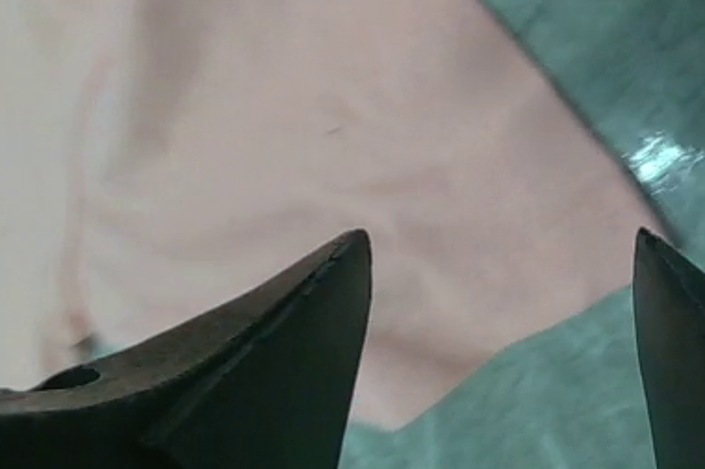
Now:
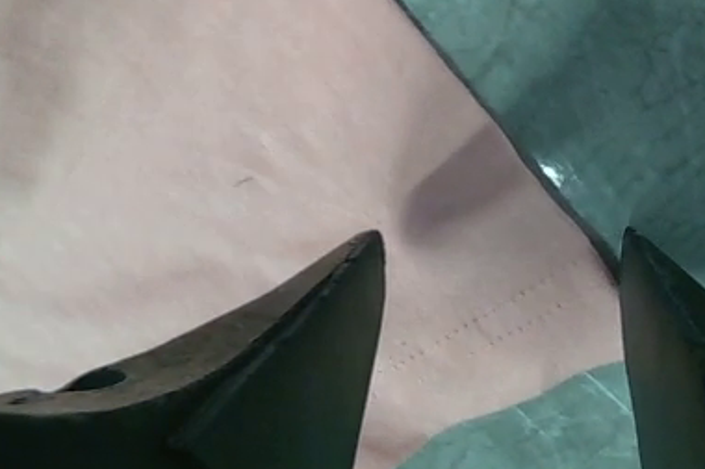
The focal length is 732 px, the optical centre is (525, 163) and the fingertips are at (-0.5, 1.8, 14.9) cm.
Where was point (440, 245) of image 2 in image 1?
[496, 177]
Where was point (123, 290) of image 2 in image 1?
[232, 231]
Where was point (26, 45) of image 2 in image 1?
[168, 23]
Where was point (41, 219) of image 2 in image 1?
[172, 174]
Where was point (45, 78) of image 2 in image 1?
[181, 51]
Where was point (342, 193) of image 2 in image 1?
[412, 137]
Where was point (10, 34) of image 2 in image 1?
[156, 13]
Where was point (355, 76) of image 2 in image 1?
[422, 36]
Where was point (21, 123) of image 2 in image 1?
[160, 91]
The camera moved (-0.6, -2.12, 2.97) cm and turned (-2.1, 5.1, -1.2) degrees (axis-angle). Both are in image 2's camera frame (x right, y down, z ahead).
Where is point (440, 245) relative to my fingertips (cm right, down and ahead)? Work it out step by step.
Same point in image 1: (496, 177)
Lens distortion: small
With the camera's turn undone = (496, 177) rotated by (2.1, -5.1, 1.2) degrees = (430, 149)
Disparity in y = 149 - 245 = -96 px
Pixels from centre = 149 - 163 = -14 px
Depth = (focal length × move down - pixels from centre × move ahead) / disparity = (732 × (-2.12) - (-14) × 2.97) / (-96) = (-1551.84 - (-41.58)) / (-96) = -1510.26 / (-96) = 15.7 cm
Right of the camera = (x - centre x) × depth / focal length = (440 - 525) × 15.7 / 732 = -1.8 cm
Down from the camera = (y - centre y) × depth / focal length = (245 - 163) × 15.7 / 732 = 1.8 cm
From the fingertips = (right, down, depth) - fingertips = (-1.8, 1.8, 15.7) - (-0.5, 1.8, 14.9) = (-1.3, 0.0, 0.8) cm
Is that point where the fingertips would close? maybe
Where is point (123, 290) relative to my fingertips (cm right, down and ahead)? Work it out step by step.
Same point in image 1: (232, 231)
Lens distortion: small
With the camera's turn undone = (232, 231) rotated by (2.1, -5.1, 1.2) degrees = (153, 199)
Disparity in y = 199 - 290 = -91 px
Pixels from centre = 199 - 163 = 36 px
Depth = (focal length × move down - pixels from centre × move ahead) / disparity = (732 × (-2.12) - 36 × 2.97) / (-91) = (-1551.84 - 106.92) / (-91) = -1658.76 / (-91) = 18.2 cm
Right of the camera = (x - centre x) × depth / focal length = (123 - 525) × 18.2 / 732 = -10.0 cm
Down from the camera = (y - centre y) × depth / focal length = (290 - 163) × 18.2 / 732 = 3.2 cm
From the fingertips = (right, down, depth) - fingertips = (-10.0, 3.2, 18.2) - (-0.5, 1.8, 14.9) = (-9.5, 1.4, 3.3) cm
Is that point where the fingertips would close? no
